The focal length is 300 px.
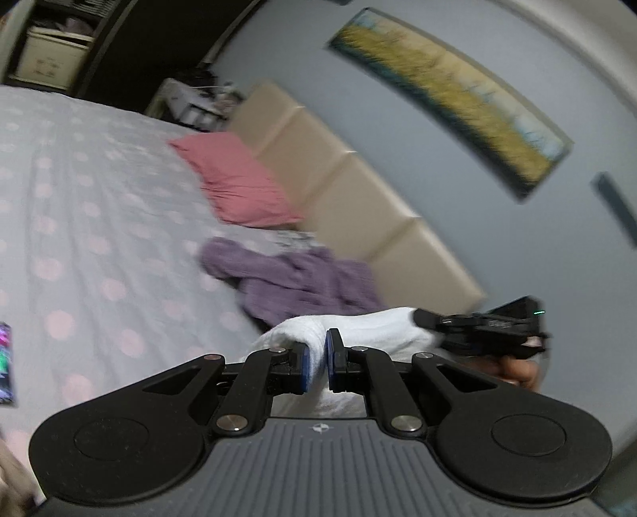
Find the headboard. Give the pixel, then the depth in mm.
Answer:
(358, 186), 1390 mm

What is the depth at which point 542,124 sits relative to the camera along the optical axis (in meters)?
1.00

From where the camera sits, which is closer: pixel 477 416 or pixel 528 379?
pixel 477 416

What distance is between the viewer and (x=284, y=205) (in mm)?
1401

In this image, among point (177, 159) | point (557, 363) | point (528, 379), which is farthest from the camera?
point (177, 159)

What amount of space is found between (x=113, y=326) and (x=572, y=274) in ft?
5.44

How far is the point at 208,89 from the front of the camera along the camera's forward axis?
74.91 inches

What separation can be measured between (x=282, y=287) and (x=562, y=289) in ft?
3.95

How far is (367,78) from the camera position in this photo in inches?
56.51

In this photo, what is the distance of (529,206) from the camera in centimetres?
107.5

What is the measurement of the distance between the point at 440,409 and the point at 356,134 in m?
1.60

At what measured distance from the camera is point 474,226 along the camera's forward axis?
120.9 centimetres

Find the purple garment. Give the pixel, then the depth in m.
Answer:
[302, 282], 0.987 m

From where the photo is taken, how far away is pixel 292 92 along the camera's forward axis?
1.68m

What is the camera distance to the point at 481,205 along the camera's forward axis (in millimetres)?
1189

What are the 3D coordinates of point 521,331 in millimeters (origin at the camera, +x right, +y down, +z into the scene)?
(192, 63, 233)

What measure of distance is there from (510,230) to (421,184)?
0.47m

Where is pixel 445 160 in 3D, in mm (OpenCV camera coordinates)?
(589, -498, 1262)

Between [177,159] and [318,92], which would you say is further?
[318,92]

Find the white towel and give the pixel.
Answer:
(358,330)
